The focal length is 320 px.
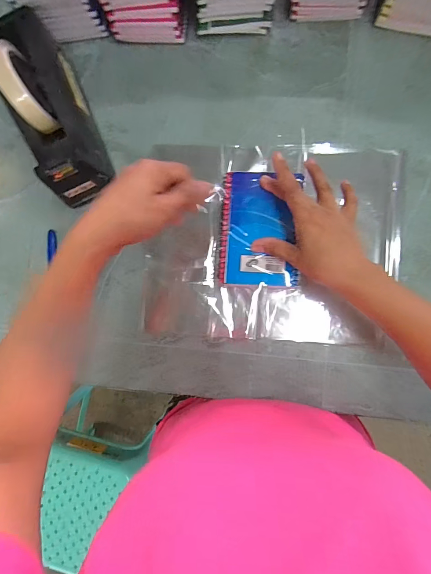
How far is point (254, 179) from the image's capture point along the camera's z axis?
36.7 cm

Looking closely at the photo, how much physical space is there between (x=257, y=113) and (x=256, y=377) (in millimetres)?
355

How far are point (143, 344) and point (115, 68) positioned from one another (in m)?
0.391

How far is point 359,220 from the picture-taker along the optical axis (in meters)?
0.421

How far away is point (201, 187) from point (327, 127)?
0.241 m

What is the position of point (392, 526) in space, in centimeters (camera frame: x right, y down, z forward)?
(10.0, 13.6, 18.2)

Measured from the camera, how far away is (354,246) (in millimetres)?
309

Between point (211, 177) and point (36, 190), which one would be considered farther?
point (36, 190)

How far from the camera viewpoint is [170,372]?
43.0 cm

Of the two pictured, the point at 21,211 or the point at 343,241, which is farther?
the point at 21,211

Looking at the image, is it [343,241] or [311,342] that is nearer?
[343,241]

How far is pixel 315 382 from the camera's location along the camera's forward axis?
0.412 metres

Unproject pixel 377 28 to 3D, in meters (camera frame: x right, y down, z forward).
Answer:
(0.213, -0.341, 0.424)

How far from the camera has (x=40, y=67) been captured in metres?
0.374

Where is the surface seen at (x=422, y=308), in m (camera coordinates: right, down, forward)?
(0.188, 0.020, 0.291)

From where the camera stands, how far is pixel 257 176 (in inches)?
14.42

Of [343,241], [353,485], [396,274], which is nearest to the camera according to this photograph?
[353,485]

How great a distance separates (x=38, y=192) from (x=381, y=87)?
19.23 inches

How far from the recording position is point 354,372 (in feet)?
1.345

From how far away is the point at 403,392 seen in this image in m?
0.398

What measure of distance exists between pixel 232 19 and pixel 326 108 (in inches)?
6.59

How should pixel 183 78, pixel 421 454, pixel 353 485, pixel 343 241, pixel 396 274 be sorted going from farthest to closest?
1. pixel 421 454
2. pixel 183 78
3. pixel 396 274
4. pixel 343 241
5. pixel 353 485

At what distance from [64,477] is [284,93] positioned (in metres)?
0.834
